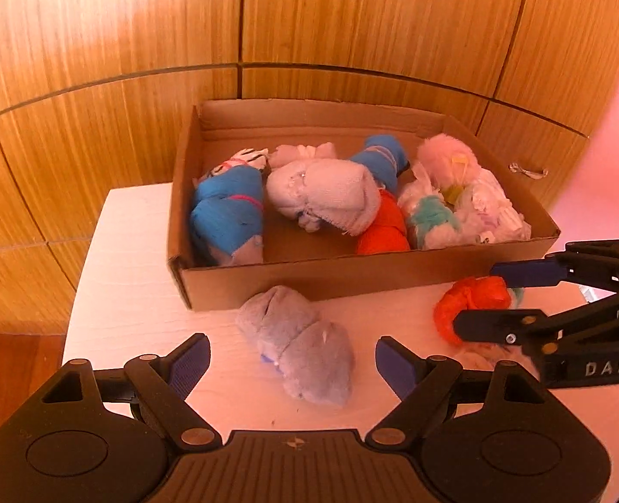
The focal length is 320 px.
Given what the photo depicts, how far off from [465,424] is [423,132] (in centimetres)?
39.7

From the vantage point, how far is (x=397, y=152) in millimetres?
285

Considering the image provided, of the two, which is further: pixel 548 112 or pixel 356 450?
pixel 548 112

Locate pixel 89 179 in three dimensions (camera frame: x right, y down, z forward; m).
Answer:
(-0.268, -0.094, 0.331)

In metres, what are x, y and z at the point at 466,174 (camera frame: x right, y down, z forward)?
(0.135, -0.068, 0.255)

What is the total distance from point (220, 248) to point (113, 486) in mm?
157

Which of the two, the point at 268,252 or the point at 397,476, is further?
the point at 268,252

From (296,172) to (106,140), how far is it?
0.798 ft

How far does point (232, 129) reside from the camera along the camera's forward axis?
0.325 m

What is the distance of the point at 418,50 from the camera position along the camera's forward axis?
1.045ft

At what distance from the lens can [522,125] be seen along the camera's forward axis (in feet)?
1.430

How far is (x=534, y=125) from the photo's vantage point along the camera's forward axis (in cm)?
44.1

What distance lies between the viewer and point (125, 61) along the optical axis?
250 mm

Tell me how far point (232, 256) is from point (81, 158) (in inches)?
10.94

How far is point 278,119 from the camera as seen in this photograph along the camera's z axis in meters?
0.338

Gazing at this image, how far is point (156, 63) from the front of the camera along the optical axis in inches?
10.40

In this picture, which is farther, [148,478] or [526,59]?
[526,59]

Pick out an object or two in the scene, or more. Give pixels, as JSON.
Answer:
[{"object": "orange roll", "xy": [473, 303]}, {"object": "grey rolled sock", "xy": [300, 346]}, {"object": "cardboard box", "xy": [339, 273]}, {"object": "white table", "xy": [132, 277]}]
